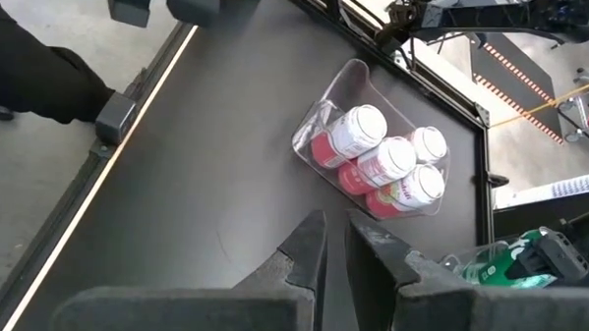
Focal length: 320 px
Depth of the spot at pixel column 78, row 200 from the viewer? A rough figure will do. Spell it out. Thirty-six centimetres.
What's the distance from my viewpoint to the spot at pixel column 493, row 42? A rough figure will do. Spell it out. Three hundred thirty-five centimetres.
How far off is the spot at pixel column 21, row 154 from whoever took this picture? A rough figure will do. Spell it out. One hundred seven centimetres.
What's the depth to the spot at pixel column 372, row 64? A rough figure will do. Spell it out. Seventy-two centimetres.
